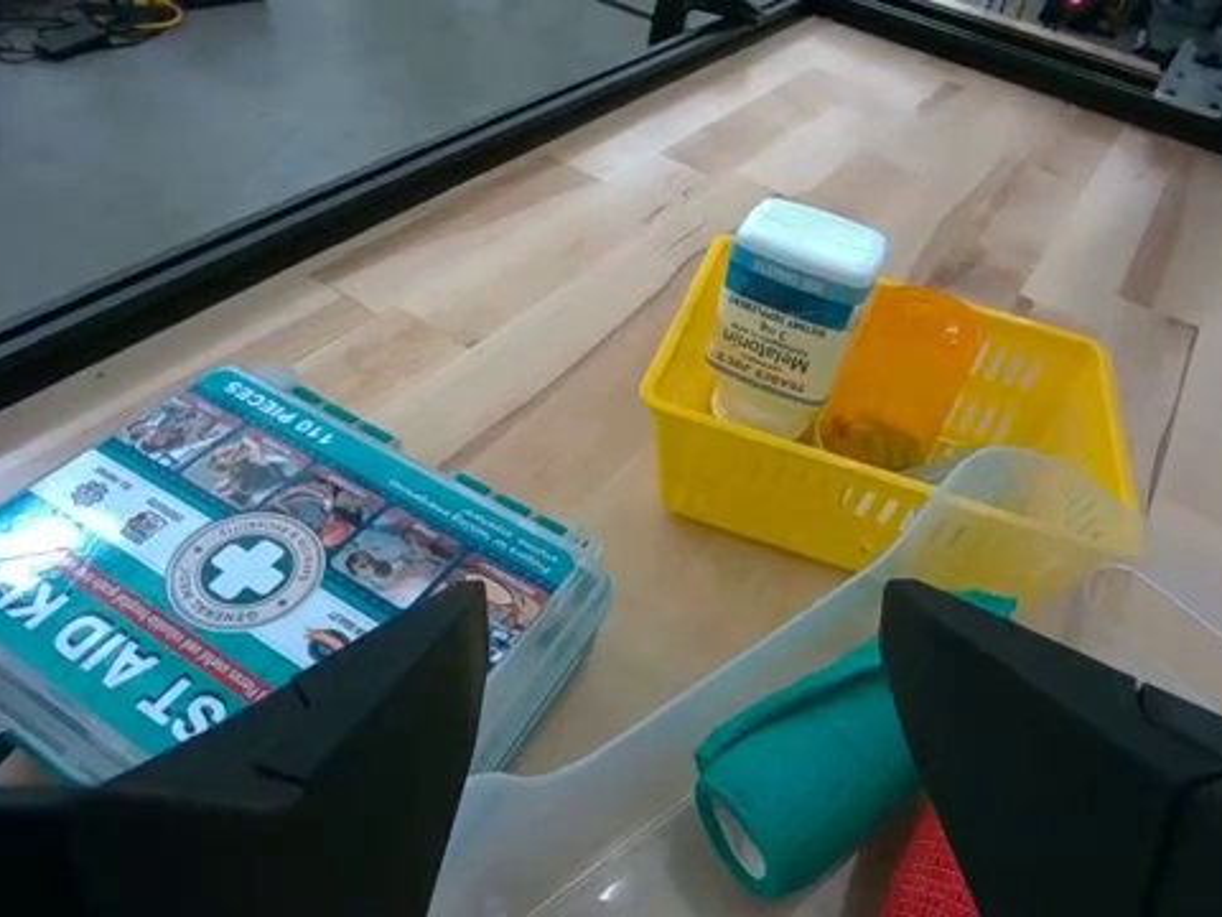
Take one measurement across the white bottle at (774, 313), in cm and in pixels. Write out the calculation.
True size ~ 4.4 cm
Edge pixels: (721, 294), (845, 340)
Size in the image = sqrt((845 - 721)**2 + (340 - 294)**2) = 132 px
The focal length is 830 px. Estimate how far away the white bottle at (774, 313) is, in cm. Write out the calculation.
Depth = focal length * true size / size in the image = 830 * 4.4 / 132 = 27.7 cm
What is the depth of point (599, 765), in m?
0.216
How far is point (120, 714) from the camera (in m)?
0.168
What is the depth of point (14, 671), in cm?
17.5
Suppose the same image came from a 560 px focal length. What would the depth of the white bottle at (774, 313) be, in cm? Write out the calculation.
Depth = focal length * true size / size in the image = 560 * 4.4 / 132 = 18.7 cm
